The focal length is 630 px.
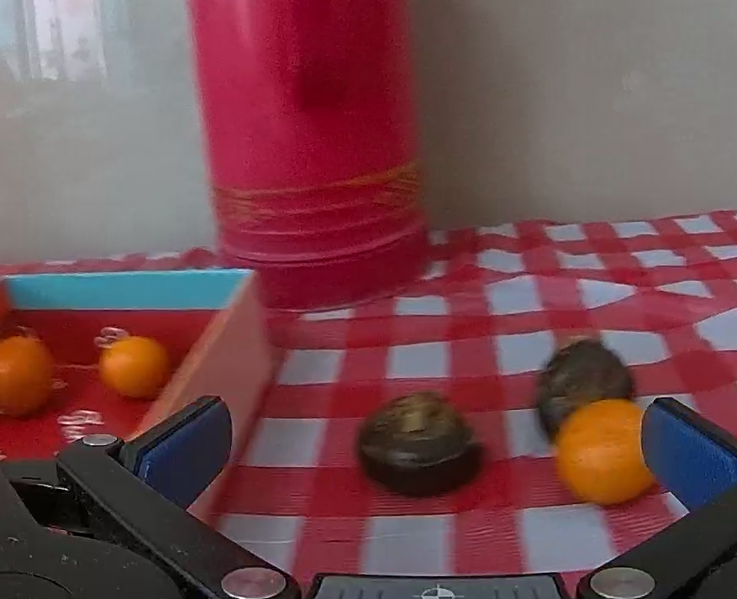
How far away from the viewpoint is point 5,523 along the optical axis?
7.0 cm

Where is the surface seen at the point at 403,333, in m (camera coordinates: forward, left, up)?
(0.343, -0.019, -0.018)

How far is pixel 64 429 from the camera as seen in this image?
0.280 metres

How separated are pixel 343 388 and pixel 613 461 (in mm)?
143

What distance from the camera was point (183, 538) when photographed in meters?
0.074

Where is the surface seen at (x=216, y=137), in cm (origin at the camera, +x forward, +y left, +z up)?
(36.8, 9.4, 9.7)

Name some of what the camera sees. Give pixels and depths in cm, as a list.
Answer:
- tall red thermos [305, 24]: 30.1 cm
- dark brown fruit [420, 442]: 22.3 cm
- orange [603, 450]: 19.5 cm

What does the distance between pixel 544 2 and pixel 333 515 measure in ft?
1.305

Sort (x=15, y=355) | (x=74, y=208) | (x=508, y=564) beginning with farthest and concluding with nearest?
1. (x=74, y=208)
2. (x=15, y=355)
3. (x=508, y=564)

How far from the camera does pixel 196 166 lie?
0.514 m

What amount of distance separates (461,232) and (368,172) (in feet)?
0.425

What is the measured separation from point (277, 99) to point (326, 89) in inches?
1.12

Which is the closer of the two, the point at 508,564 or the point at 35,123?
the point at 508,564

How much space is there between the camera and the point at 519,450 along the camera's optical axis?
243mm

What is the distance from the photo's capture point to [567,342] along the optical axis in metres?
0.311

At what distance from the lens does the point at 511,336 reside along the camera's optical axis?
325mm

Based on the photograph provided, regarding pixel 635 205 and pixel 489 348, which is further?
pixel 635 205

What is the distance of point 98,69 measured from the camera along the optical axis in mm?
488
